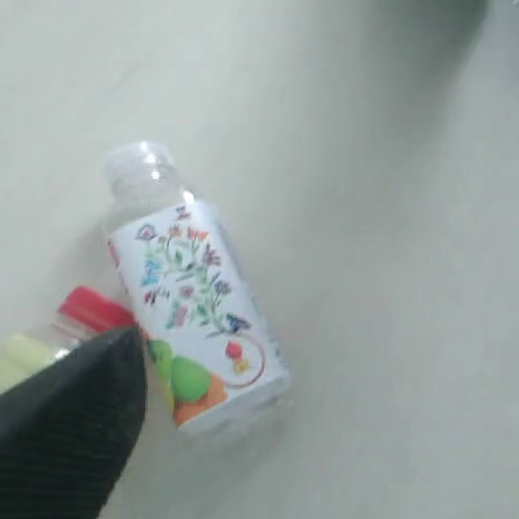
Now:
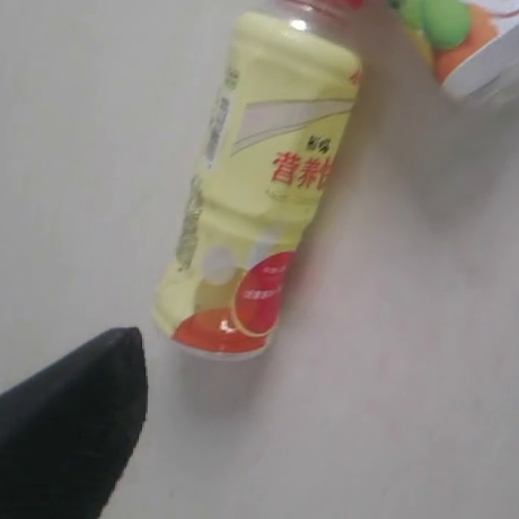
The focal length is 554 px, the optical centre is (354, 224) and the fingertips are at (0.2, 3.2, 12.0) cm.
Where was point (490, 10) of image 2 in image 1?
[225, 380]
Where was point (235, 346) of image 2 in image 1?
out of view
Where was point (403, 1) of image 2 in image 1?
[160, 356]
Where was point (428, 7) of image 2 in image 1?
[178, 368]
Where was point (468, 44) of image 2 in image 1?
[204, 402]
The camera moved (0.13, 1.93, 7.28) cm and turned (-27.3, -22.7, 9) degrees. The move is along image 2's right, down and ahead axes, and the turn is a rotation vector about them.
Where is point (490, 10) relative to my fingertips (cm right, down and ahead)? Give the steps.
Same point in image 1: (225, 380)
Lens distortion: small
Corrected for the turn = (225, 380) rotated by (27.3, 22.7, -9) degrees = (456, 108)
Shift in y = 108 - 10 = 98 px
Pixels from centre = 108 - 224 = -116 px
Depth = (focal length * move down - pixels from centre * move ahead) / shift = (554 * 1.93 - (-116) * 7.28) / 98 = (1069.22 - (-844.48)) / 98 = 1913.7 / 98 = 19.5 cm
Right of the camera = (x - centre x) * depth / focal length = (490 - 354) * 19.5 / 554 = 4.8 cm
Down from the camera = (y - centre y) * depth / focal length = (10 - 224) * 19.5 / 554 = -7.5 cm
From the fingertips = (right, down, depth) - fingertips = (4.8, -7.5, 19.5) - (0.2, 3.2, 12.0) = (4.6, -10.7, 7.5) cm
Is that point where the fingertips would close? no
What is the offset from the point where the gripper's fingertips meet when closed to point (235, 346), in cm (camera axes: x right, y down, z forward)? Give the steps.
Same point in image 1: out of view, so can't triangulate
Estimated depth: about 26.8 cm
Right of the camera = (x - centre x) * depth / focal length = (235 - 354) * 26.8 / 554 = -5.8 cm
Down from the camera = (y - centre y) * depth / focal length = (346 - 224) * 26.8 / 554 = 5.9 cm
From the fingertips = (right, down, depth) - fingertips = (-5.8, 5.9, 26.8) - (0.2, 3.2, 12.0) = (-6.0, 2.7, 14.8) cm
Is that point where the fingertips would close? no
